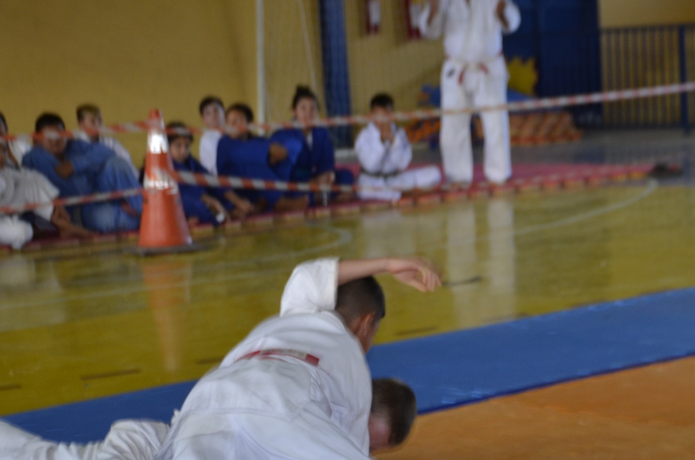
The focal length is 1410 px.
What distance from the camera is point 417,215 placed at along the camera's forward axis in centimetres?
973

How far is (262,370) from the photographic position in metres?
3.05

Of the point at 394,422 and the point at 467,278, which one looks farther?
the point at 467,278

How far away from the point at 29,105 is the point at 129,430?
10.6m

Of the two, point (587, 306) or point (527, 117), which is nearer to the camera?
point (587, 306)

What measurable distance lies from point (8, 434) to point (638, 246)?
4.54 meters

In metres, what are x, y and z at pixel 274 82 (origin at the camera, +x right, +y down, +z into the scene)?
(-0.75, -1.52, 14.83)

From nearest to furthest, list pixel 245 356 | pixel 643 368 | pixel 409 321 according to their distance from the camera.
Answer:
pixel 245 356 → pixel 643 368 → pixel 409 321

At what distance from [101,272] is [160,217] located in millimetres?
707

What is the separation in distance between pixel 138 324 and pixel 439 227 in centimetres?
326

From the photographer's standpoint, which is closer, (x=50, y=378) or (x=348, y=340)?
(x=348, y=340)

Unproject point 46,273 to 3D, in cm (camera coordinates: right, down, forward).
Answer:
(-164, 24, 793)

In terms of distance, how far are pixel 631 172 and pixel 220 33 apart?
516 cm

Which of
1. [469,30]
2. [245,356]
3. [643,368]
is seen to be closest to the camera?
[245,356]

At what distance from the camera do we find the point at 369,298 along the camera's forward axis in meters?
3.43

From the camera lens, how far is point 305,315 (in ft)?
10.8

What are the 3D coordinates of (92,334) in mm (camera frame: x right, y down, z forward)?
(-1038, 429, 5875)

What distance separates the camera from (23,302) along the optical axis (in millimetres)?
6882

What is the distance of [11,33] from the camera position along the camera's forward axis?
13.4 metres

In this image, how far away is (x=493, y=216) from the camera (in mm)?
9455

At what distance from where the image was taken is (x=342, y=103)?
51.7ft

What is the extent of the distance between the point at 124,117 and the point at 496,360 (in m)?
9.90

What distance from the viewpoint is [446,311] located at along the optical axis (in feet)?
19.0
